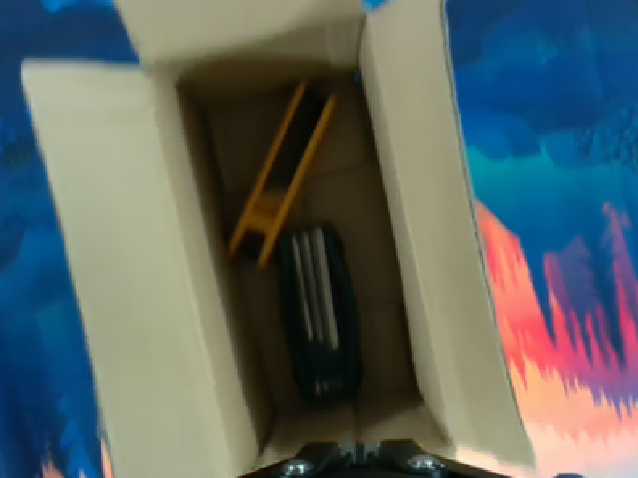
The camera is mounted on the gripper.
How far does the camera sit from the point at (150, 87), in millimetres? Roughly 346 millimetres.
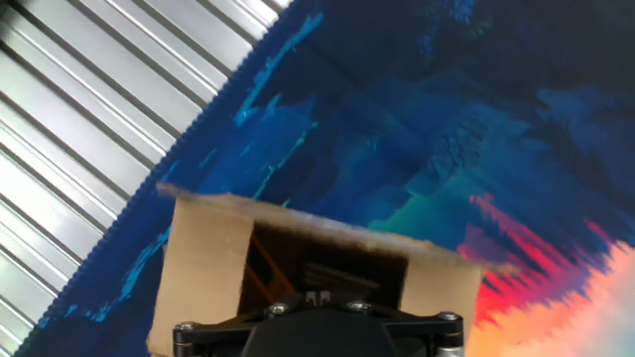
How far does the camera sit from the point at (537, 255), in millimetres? Roughly 441 millimetres.
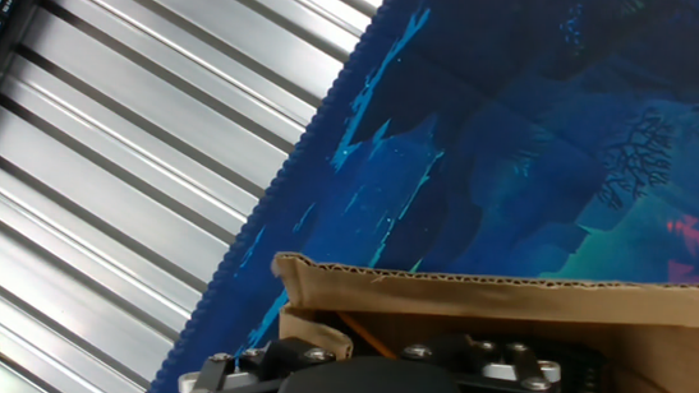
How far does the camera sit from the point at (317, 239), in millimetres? Roughly 422 millimetres.
